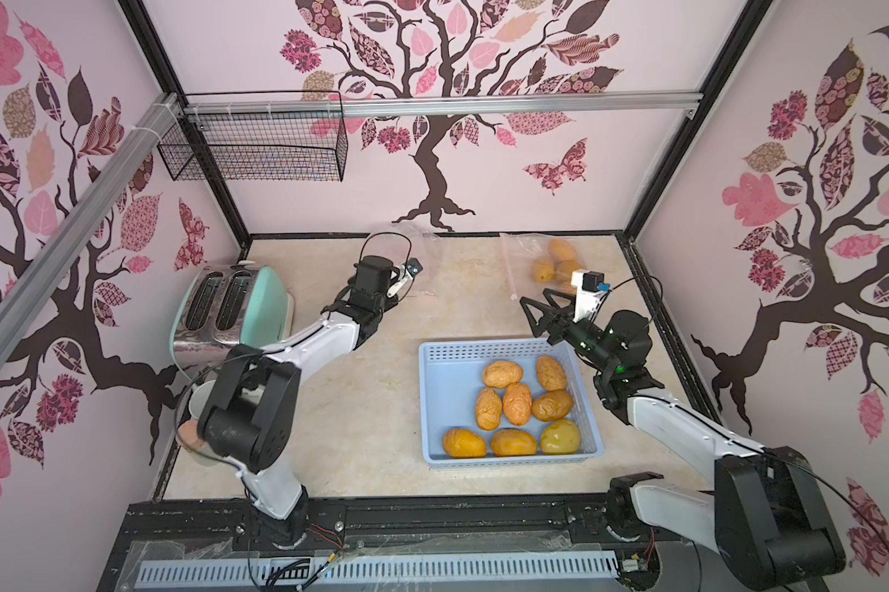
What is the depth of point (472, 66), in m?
0.897
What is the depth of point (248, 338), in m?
0.807
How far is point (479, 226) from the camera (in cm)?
126.0
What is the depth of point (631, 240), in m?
1.272
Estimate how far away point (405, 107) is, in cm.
94.8
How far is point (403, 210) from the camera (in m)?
1.226
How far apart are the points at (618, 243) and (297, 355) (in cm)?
104.9
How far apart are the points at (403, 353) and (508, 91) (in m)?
0.665
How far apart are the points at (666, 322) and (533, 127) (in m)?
0.628
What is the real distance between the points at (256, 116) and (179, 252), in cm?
36.5
